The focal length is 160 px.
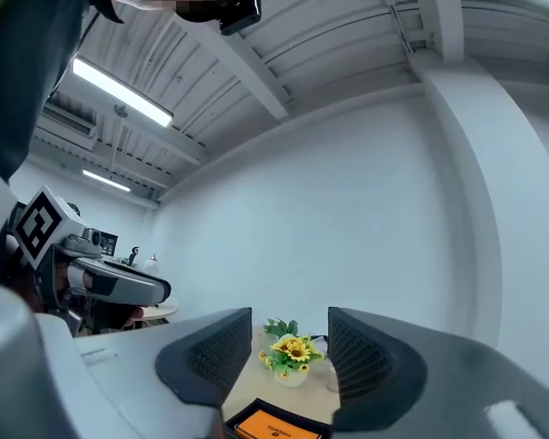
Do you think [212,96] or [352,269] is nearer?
[352,269]

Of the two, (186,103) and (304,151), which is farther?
(186,103)

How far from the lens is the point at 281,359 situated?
1.501 ft

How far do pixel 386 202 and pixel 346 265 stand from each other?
1.527ft

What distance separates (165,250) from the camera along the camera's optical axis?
3.005m

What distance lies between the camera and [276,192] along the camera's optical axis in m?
1.503

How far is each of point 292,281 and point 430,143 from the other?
1.360m

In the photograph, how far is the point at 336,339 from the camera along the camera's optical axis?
0.088 m

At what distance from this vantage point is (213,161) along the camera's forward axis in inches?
97.28

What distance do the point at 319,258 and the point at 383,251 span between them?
1.321ft

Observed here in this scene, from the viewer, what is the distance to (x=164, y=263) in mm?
2866

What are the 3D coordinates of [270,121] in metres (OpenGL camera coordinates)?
(-0.062, 1.154, -1.808)

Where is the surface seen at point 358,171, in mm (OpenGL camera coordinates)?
(581, 343, -1053)

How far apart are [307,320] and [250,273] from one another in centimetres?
64.2

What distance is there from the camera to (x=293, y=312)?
1.030 m

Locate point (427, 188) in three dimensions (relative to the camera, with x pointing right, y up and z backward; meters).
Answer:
(0.884, 0.198, -0.728)

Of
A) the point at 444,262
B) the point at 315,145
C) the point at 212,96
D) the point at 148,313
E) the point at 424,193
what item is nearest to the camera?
the point at 444,262

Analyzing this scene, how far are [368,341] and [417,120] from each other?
4.937 feet

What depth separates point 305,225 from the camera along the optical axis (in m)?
1.192

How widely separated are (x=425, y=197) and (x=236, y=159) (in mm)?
2117

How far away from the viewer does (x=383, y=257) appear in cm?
79.0

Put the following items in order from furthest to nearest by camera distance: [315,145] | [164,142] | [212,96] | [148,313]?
[164,142] > [212,96] > [315,145] > [148,313]

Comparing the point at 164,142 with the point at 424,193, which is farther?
the point at 164,142
